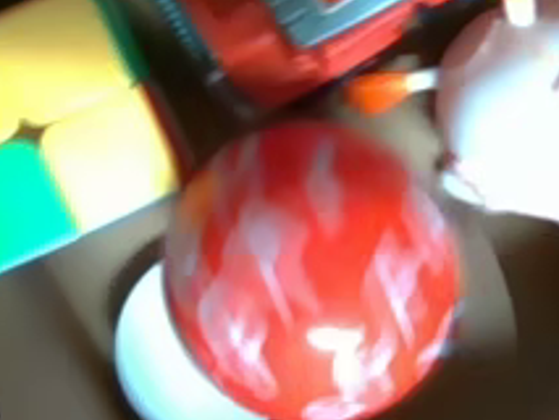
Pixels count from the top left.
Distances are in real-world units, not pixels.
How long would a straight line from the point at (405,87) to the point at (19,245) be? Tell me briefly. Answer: It's about 3.9 inches.
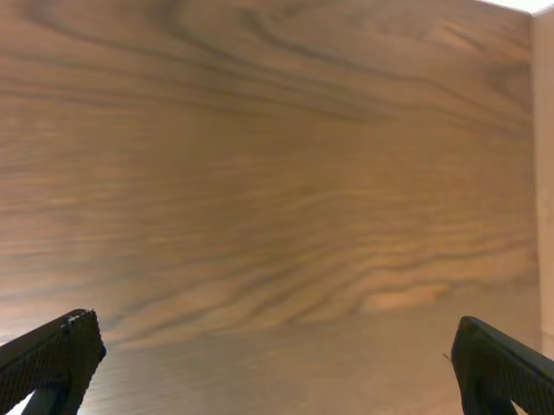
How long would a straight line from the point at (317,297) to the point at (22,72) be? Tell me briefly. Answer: It's about 11.9 inches.
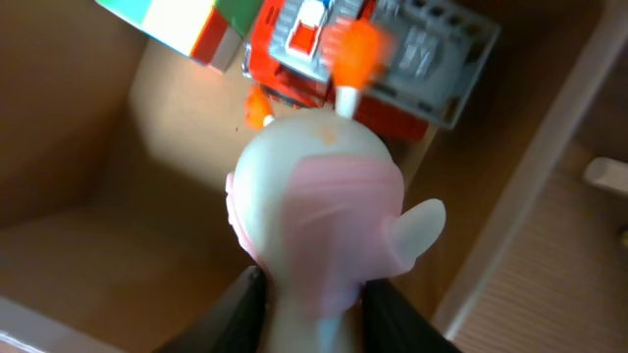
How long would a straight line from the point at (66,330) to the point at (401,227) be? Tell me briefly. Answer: It's about 5.1 inches.
